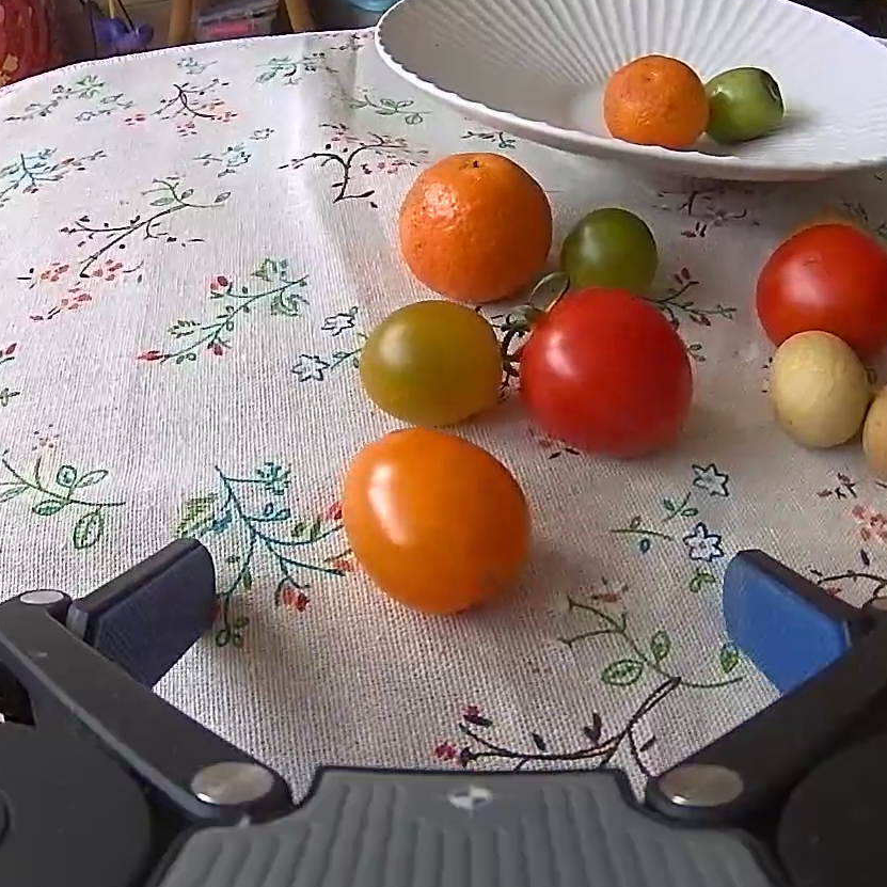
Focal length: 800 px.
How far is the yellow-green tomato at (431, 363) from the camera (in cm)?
17.5
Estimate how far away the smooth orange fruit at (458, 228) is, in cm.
20.9
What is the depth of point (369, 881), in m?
0.046
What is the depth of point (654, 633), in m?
0.141
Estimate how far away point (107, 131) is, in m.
0.300
